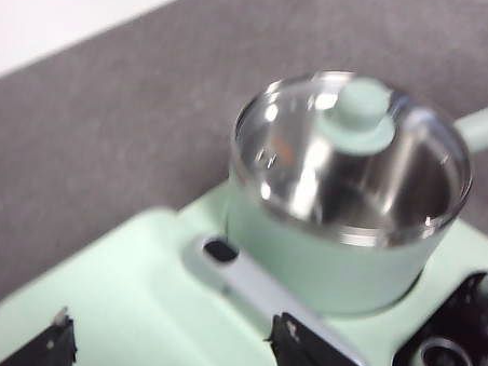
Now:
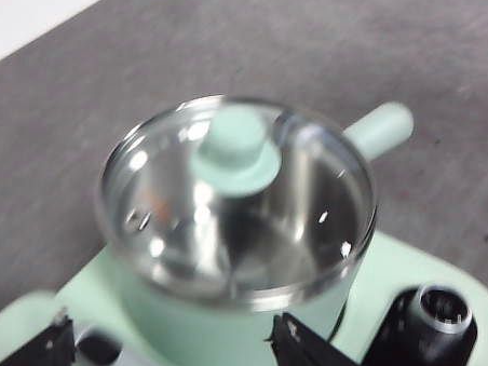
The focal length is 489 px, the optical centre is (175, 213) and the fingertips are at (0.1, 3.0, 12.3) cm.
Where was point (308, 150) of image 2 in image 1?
[415, 134]
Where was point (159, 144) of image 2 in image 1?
[289, 103]
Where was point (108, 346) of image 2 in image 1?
[229, 248]
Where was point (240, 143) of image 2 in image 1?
[366, 109]
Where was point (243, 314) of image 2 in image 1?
[339, 244]
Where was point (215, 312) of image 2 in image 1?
[317, 238]
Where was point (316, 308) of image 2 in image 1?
[399, 258]
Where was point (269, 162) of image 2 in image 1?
[385, 132]
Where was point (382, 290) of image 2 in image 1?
[455, 269]
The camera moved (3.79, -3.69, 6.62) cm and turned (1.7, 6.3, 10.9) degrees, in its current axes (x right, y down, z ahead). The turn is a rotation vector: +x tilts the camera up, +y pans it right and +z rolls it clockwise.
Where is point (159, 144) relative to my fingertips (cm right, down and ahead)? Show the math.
Match in image 1: (289, 103)
Lens distortion: small
Without the rotation = (289, 103) rotated by (-1.7, -6.3, -10.9) degrees = (212, 106)
Parallax in x = 212 − 159 = 53 px
Pixels from centre = 212 − 175 = 37 px
Depth = (focal length × move right − pixels from centre × move ahead) ÷ parallax = (489 × 3.79 − 37 × 6.62) ÷ 53 = (1853.31 − 244.94) ÷ 53 = 1608.37 ÷ 53 = 30.3 cm
Right of the camera = (x − centre x) × depth ÷ focal length = (159 − 175) × 30.3 ÷ 489 = -1.0 cm
Down from the camera = (y − centre y) × depth ÷ focal length = (144 − 213) × 30.3 ÷ 489 = -4.3 cm
From the fingertips = (right, down, depth) − fingertips = (-1.0, -4.3, 30.3) − (0.1, 3.0, 12.3) = (-1.1, -7.3, 18.0) cm
Would closing now pinch that exact spot? no
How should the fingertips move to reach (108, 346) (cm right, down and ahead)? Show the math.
Match in image 1: (229, 248)
Lens distortion: small
Without the rotation = (229, 248) rotated by (-1.7, -6.3, -10.9) degrees = (182, 257)
Parallax in y = 257 − 346 = -89 px
Pixels from centre = 257 − 213 = 44 px
Depth = (focal length × move down − pixels from centre × move ahead) ÷ parallax = (489 × (-3.69) − 44 × 6.62) ÷ (-89) = (-1804.41 − 291.28) ÷ (-89) = -2095.69 ÷ (-89) = 23.5 cm
Right of the camera = (x − centre x) × depth ÷ focal length = (108 − 175) × 23.5 ÷ 489 = -3.2 cm
Down from the camera = (y − centre y) × depth ÷ focal length = (346 − 213) × 23.5 ÷ 489 = 6.4 cm
From the fingertips = (right, down, depth) − fingertips = (-3.2, 6.4, 23.5) − (0.1, 3.0, 12.3) = (-3.3, 3.4, 11.2) cm
Would closing now pinch that exact spot? no
